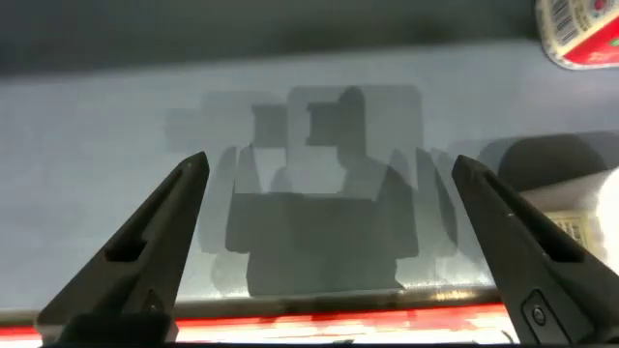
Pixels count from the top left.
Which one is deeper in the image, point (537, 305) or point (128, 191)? Point (128, 191).
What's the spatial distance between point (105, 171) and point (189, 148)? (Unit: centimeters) 4.8 centimeters.
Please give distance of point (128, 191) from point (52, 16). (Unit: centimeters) 13.3 centimeters.
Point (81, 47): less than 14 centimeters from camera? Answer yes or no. No.
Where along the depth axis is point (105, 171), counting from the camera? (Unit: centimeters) 17.3 centimeters.
